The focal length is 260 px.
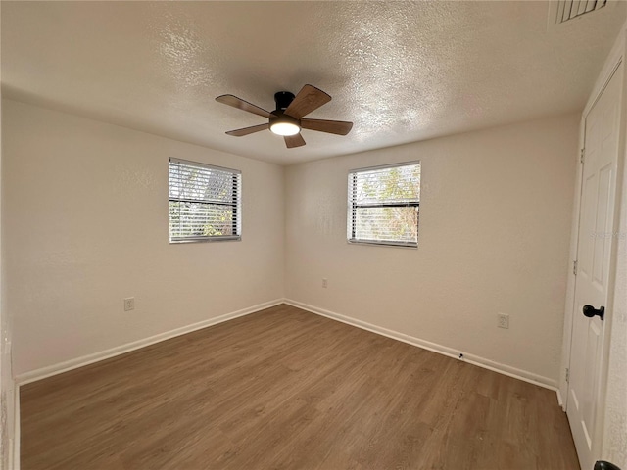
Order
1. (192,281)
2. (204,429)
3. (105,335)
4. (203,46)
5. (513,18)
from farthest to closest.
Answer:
1. (192,281)
2. (105,335)
3. (204,429)
4. (203,46)
5. (513,18)

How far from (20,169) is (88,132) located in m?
0.59

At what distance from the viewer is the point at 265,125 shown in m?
1.92

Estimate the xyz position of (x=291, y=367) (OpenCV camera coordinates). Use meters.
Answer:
(-0.20, 1.23, 2.43)

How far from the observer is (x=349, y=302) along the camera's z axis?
3.53m

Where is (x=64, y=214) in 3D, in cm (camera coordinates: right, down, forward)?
(-218, -18, 229)

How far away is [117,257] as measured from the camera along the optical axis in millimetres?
2604

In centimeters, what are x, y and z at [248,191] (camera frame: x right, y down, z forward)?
(-93, -62, 374)

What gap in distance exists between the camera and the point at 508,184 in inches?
92.2

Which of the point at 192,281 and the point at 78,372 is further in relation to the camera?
the point at 192,281

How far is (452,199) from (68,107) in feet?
11.6

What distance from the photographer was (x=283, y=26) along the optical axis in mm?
1246

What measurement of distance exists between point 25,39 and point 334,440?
9.16ft

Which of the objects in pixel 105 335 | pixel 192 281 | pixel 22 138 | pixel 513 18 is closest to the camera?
pixel 513 18

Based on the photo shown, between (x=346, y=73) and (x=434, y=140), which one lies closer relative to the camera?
(x=346, y=73)

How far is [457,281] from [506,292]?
403 mm

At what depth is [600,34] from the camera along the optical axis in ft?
4.09

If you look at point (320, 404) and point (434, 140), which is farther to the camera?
point (434, 140)

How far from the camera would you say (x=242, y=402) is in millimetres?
1944

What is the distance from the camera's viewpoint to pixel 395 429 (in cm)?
172

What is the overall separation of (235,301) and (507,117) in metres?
3.63

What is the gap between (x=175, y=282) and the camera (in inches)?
120

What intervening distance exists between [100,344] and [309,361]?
2.01 meters
